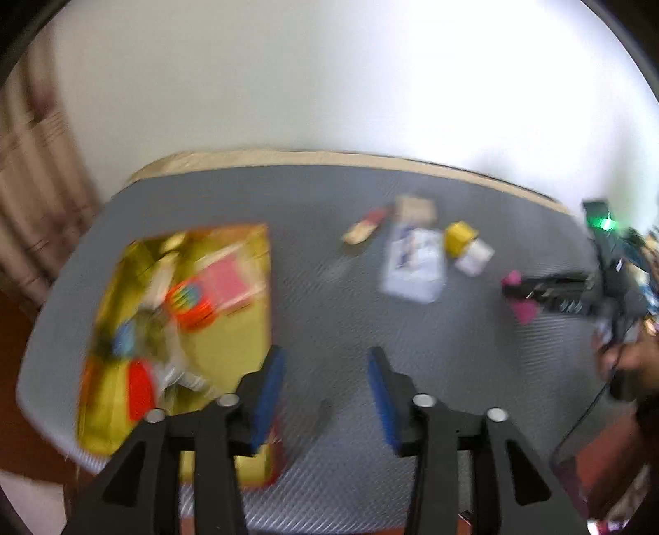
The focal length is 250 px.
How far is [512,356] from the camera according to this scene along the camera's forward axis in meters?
0.236

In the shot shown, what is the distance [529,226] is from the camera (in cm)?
37.5

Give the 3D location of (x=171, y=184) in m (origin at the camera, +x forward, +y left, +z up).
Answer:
(0.401, 0.304, 0.195)

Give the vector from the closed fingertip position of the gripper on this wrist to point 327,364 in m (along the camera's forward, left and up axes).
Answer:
(0.101, 0.000, -0.041)

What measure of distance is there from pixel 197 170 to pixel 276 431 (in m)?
0.483

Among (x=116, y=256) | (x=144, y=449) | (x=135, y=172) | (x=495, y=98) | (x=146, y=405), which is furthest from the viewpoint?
(x=135, y=172)

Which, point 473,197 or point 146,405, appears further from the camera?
point 473,197

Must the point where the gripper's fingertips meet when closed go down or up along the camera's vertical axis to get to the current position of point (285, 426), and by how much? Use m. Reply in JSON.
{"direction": "down", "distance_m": 0.086}

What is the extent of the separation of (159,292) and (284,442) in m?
0.193

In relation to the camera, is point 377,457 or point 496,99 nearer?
point 377,457

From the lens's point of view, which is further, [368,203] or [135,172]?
[135,172]

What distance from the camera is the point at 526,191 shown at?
0.469 metres

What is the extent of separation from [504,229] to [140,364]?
0.547 metres

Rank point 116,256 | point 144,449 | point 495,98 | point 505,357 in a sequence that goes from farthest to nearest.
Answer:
1. point 495,98
2. point 116,256
3. point 505,357
4. point 144,449

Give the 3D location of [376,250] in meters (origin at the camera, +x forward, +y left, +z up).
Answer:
(0.312, -0.062, 0.042)

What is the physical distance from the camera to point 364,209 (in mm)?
360

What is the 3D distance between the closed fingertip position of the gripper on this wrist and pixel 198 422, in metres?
0.078

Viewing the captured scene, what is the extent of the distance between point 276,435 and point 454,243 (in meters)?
0.299

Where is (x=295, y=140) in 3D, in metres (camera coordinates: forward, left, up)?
(0.473, 0.068, 0.306)

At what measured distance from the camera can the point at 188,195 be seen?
1.237 ft

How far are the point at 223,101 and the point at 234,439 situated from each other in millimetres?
560

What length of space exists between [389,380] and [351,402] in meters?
0.137

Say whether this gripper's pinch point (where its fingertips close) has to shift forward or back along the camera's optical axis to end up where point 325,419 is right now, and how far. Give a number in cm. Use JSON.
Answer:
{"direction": "forward", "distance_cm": 6.4}

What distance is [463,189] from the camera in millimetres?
422

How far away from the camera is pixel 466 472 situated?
0.504 feet

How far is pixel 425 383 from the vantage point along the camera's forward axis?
0.221 m

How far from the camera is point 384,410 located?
0.079 meters
